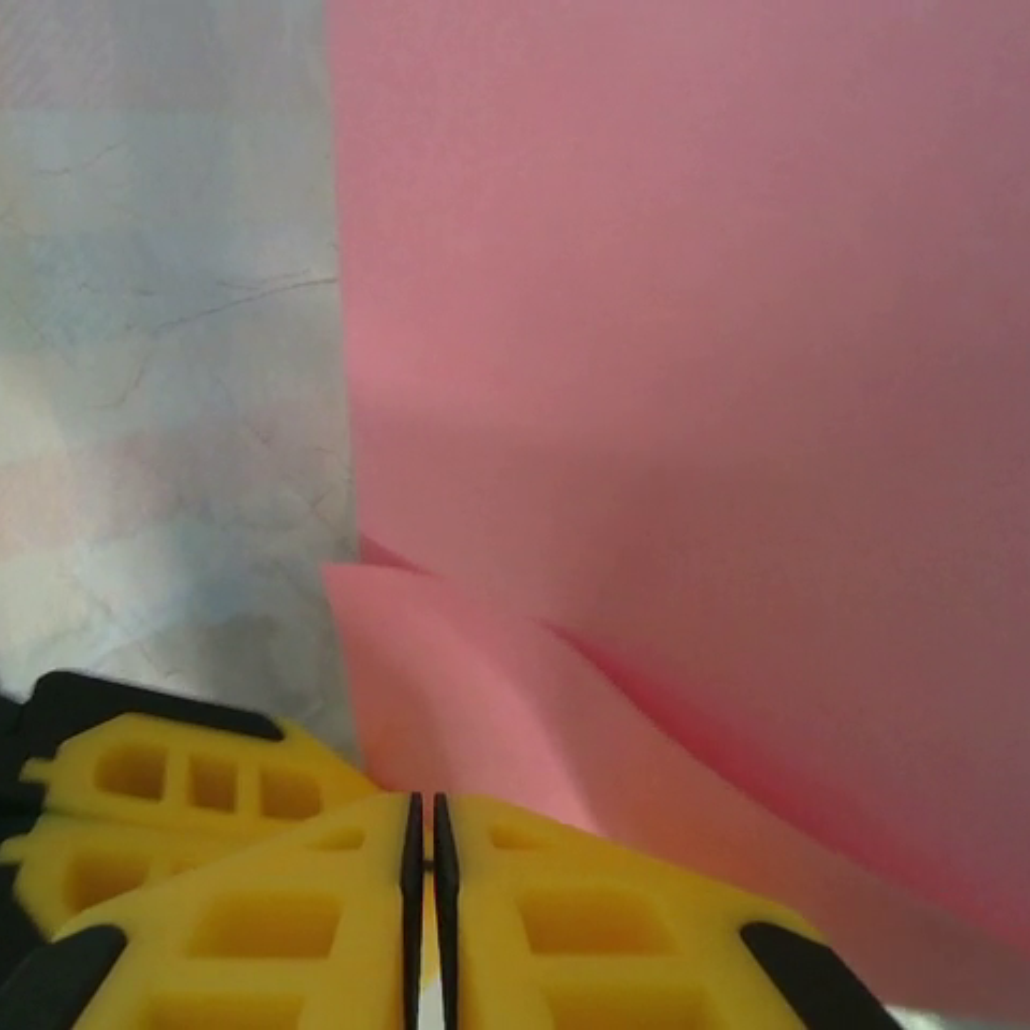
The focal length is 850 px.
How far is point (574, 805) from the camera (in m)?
0.11
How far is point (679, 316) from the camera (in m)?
0.08
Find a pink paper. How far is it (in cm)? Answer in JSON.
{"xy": [475, 702], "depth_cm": 11.8}
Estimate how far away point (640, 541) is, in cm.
9.0
